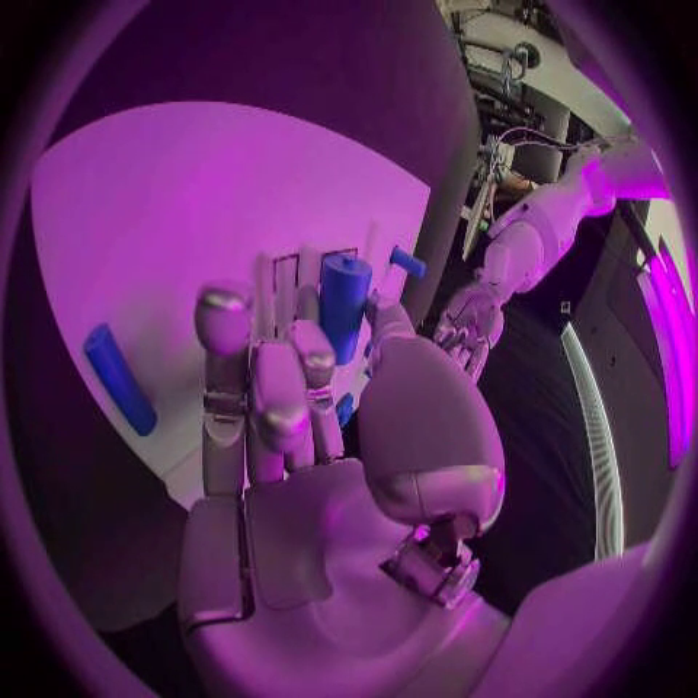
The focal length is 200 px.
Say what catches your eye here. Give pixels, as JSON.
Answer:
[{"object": "long blue bar", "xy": [117, 378]}, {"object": "blue cylinder", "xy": [343, 304]}]

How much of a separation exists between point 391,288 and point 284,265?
0.705ft

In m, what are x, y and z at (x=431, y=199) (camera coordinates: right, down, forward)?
(0.149, -0.208, 0.286)

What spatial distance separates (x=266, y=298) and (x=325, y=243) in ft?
0.192

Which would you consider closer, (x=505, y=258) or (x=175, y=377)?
(x=175, y=377)

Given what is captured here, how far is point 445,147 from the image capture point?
0.811 feet

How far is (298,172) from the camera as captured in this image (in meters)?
0.102

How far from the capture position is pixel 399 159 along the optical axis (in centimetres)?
17.1

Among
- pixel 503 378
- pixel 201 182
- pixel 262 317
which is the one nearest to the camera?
pixel 201 182

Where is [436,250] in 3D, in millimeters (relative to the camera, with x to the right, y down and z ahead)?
(238, -204, 455)

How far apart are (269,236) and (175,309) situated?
65mm

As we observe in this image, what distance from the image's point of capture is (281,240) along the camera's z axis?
0.117m

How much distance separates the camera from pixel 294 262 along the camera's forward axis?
121 millimetres

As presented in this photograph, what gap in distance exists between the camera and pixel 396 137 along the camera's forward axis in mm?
152

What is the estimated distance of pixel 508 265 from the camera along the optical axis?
23.6 centimetres

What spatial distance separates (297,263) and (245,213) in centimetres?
4.3

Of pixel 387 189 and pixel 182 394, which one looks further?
pixel 387 189

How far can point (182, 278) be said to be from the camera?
0.077 metres
